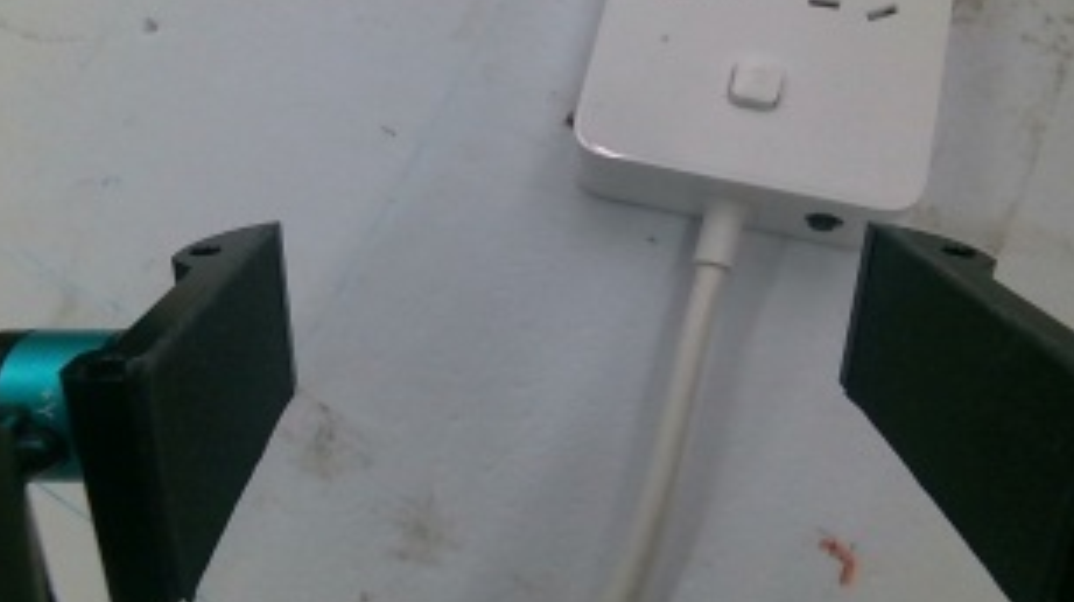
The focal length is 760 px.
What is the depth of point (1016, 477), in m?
0.077
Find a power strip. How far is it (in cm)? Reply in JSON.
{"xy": [764, 71], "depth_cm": 18.9}
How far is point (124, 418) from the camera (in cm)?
7.0
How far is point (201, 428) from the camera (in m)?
0.081
